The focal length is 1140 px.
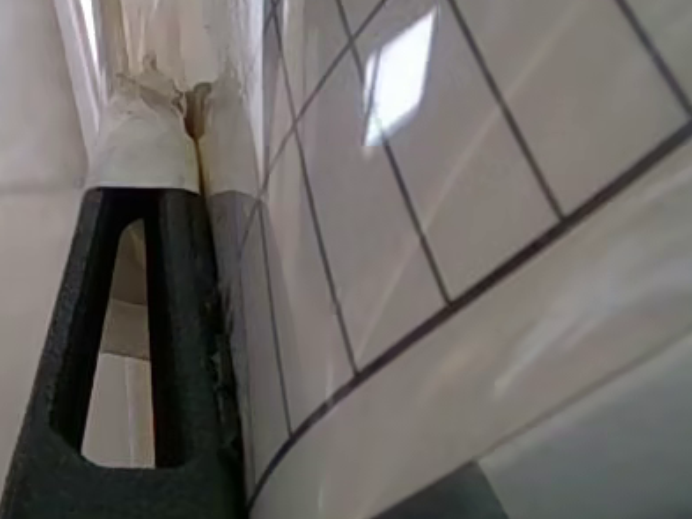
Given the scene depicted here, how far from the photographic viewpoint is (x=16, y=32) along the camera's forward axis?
61.62 inches

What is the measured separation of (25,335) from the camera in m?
1.378

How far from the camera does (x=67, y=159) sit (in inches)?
59.05

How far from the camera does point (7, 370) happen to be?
53.34 inches
